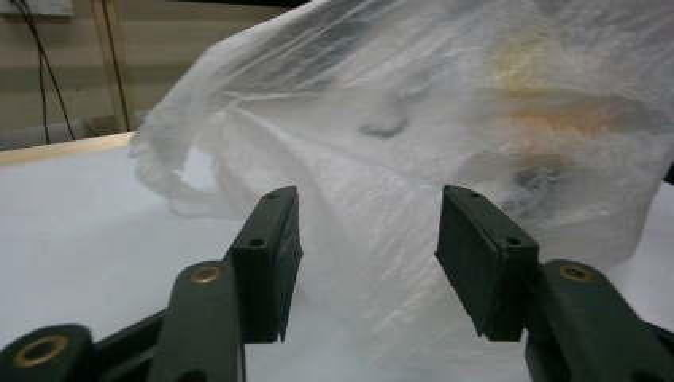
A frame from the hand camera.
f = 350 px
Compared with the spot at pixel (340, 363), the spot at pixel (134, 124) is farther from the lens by 1.23 m.
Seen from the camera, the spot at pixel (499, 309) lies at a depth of 0.08 m.
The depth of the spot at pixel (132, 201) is 0.29 m.
